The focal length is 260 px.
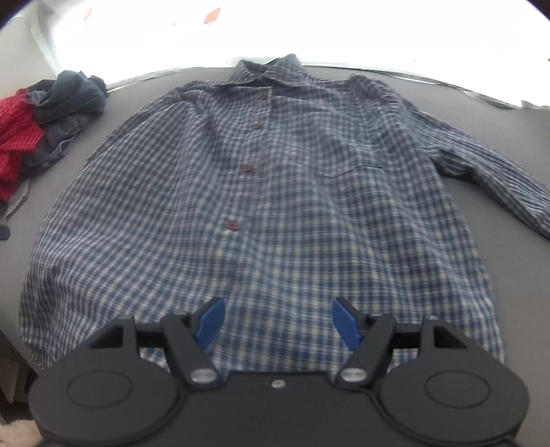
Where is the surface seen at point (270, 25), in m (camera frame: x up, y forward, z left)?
(0.445, 0.398, 0.022)

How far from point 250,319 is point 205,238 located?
0.09 meters

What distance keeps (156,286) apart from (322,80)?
0.45 meters

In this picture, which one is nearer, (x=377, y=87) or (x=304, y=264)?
(x=304, y=264)

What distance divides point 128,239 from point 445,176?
1.288 feet

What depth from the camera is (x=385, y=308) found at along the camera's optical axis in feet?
0.66

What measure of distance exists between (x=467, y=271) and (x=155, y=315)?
11.94 inches

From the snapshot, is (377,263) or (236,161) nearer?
(377,263)

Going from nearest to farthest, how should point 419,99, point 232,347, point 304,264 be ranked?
1. point 232,347
2. point 304,264
3. point 419,99

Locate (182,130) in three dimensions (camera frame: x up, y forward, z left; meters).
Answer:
(0.157, 0.327, 0.142)

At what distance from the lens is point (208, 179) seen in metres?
0.29

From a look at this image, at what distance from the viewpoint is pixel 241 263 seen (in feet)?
0.75

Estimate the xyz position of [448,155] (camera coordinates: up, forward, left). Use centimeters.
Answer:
(11.2, 27.7, -22.4)

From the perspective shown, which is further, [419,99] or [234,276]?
[419,99]

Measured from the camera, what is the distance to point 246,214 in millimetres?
268

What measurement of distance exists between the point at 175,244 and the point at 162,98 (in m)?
0.27

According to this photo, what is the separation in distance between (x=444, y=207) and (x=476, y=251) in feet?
0.20

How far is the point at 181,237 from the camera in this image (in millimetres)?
254

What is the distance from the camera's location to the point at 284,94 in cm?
39.8

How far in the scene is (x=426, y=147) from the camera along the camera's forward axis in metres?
0.29

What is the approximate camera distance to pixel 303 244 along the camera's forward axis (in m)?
0.24

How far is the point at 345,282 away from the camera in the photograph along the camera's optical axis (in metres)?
0.22

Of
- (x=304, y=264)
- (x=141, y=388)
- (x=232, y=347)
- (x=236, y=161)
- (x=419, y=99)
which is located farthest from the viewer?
(x=419, y=99)
